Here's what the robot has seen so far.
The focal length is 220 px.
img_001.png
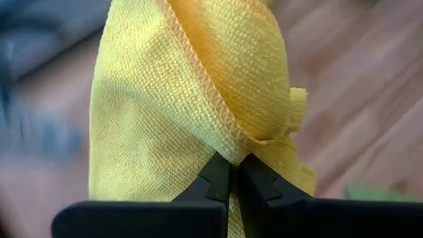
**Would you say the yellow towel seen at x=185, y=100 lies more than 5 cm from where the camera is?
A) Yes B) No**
A

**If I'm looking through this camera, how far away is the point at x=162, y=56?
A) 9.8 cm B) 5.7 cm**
A

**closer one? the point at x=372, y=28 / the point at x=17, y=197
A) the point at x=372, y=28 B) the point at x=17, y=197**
B

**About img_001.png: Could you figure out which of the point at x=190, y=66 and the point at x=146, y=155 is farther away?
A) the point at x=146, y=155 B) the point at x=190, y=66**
A

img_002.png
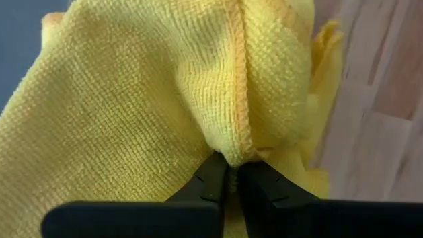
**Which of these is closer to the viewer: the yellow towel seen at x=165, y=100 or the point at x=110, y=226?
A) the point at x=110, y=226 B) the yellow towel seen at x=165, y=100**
A

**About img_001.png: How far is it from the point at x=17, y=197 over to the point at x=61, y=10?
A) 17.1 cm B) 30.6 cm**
B

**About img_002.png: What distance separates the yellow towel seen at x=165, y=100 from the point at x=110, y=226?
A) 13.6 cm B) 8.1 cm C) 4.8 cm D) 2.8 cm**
B

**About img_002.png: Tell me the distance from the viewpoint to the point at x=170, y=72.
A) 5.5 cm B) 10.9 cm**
B

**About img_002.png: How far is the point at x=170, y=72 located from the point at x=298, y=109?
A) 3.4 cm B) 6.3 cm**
B

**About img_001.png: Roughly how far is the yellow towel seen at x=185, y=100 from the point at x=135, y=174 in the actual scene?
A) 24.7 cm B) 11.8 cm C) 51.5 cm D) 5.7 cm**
D

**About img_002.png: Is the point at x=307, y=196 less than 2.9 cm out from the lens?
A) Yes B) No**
B

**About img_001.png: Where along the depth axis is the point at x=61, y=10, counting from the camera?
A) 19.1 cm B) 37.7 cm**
B

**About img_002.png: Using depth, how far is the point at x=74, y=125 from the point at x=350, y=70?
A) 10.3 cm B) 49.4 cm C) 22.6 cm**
C

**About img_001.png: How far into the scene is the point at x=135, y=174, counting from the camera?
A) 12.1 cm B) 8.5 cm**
A

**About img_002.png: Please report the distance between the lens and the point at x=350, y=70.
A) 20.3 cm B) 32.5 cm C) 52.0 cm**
A

